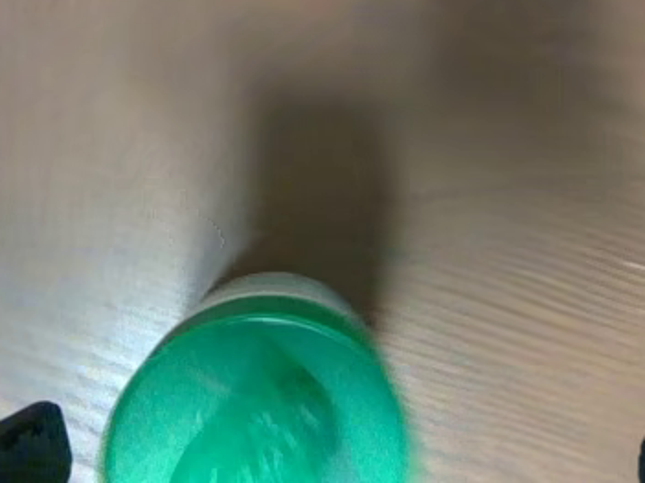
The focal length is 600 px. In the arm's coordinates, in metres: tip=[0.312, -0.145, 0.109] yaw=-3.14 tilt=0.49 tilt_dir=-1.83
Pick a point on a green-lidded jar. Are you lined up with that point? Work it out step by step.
Green-lidded jar: pixel (260, 438)
Spot straight below the gripper: (328, 383)
Offset right in the image: about -0.014 m
Offset up in the image: about -0.011 m
Image right, in the arm's axes = (cos(yaw), sin(yaw)) = (cos(-3.14), sin(-3.14)) = (-1.000, -0.002)
Image up, in the arm's axes = (-sin(yaw), cos(yaw)) = (0.002, -1.000)
Move = offset right * image right + offset up * image up = -0.014 * (-1.000, -0.002) + (-0.011) * (0.002, -1.000) = (0.014, 0.011) m
Target = tip + move = (0.312, -0.145) + (0.014, 0.011) = (0.326, -0.134) m
Distance to move = sqrt(0.014^2 + 0.011^2) = 0.018 m
Lined up (within 0.02 m)? 0.018 < 0.02, so yes
